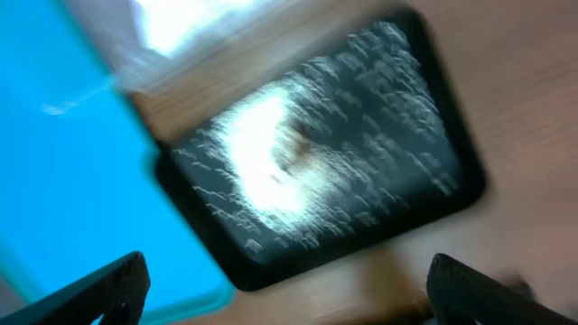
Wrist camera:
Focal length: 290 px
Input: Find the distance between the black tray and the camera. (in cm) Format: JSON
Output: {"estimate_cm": 29.4}
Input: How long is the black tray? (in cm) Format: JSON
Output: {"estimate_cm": 29.1}
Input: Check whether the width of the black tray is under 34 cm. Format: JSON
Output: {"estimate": true}
